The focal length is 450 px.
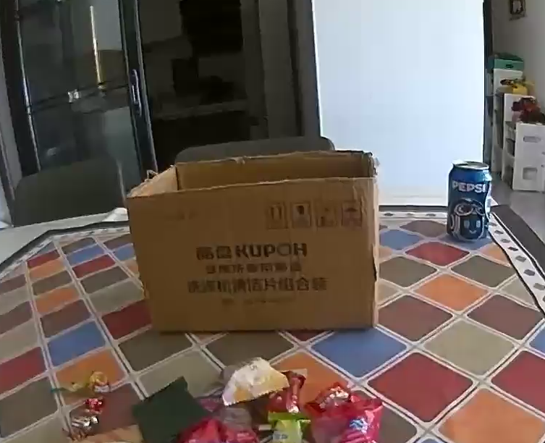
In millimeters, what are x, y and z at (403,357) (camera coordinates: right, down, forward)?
(116, 118, 370)

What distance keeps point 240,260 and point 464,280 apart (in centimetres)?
27.2

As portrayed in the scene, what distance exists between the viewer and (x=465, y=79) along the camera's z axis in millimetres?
1457

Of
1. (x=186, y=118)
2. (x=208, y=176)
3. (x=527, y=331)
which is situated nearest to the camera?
(x=527, y=331)

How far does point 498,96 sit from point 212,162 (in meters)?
3.888

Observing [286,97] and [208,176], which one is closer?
[208,176]

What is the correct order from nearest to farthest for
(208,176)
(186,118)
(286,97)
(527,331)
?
(527,331) < (208,176) < (286,97) < (186,118)

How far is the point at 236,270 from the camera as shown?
41.0cm

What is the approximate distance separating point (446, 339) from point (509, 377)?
0.255 ft

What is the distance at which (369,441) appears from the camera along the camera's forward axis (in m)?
0.248

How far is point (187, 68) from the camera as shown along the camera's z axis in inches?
122.35

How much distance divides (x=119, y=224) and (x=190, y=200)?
0.561m

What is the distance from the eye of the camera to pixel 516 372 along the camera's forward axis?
327mm

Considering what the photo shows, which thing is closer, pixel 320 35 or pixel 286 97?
pixel 320 35

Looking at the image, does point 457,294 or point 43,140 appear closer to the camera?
point 457,294

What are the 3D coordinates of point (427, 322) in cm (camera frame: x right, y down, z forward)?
(15.5, 9.8, 41.9)

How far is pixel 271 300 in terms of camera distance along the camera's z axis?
0.417m

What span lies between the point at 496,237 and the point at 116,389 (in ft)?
1.814

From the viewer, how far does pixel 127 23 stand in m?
1.716

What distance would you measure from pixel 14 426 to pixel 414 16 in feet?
5.238

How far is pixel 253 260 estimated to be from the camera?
40.4 centimetres

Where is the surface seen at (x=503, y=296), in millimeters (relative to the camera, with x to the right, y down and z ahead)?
(259, 76, 450)

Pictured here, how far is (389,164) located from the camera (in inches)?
63.62
